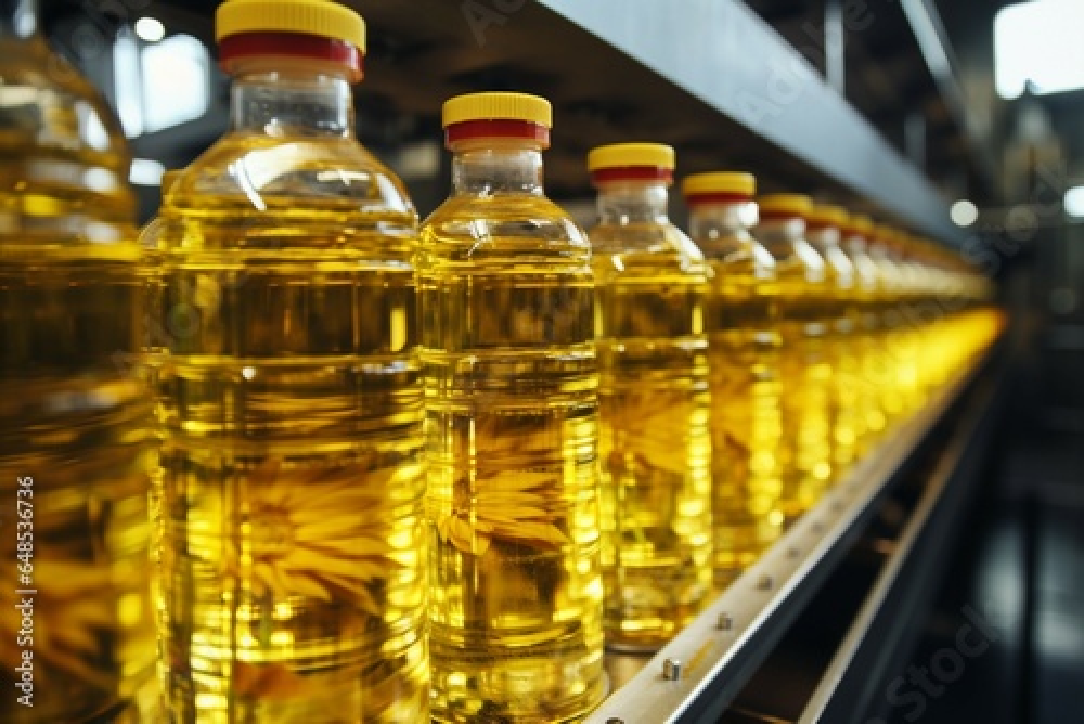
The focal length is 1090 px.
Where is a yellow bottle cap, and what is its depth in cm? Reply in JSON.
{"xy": [497, 109], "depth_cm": 43.1}
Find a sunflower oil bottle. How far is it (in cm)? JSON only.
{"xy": [649, 399], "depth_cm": 58.6}
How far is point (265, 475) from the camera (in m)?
0.36
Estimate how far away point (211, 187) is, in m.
0.37
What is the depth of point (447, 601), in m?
0.46
